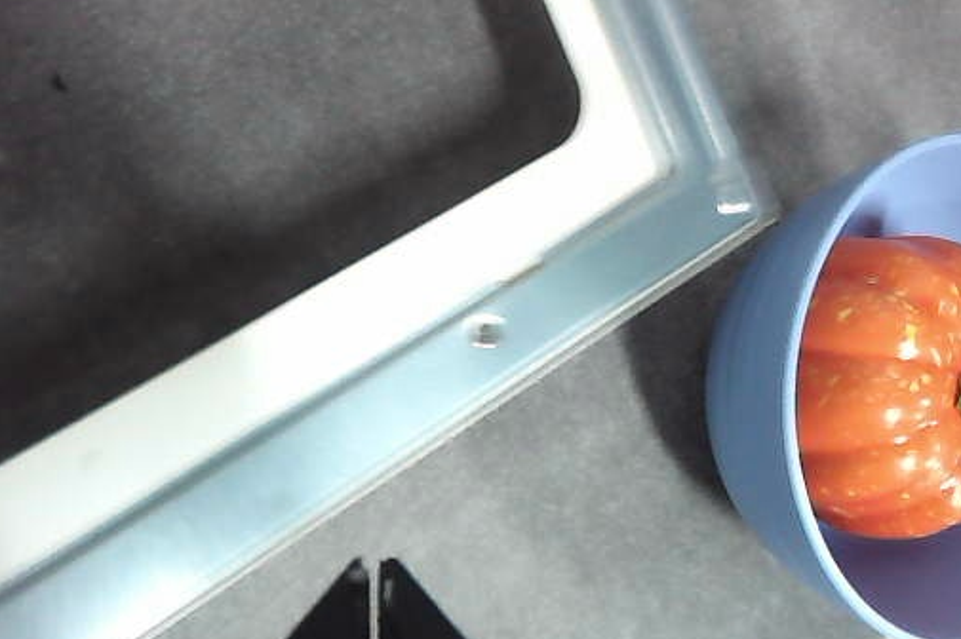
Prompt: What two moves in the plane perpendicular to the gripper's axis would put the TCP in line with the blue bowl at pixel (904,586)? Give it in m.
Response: right 0.148 meters, down 0.070 meters

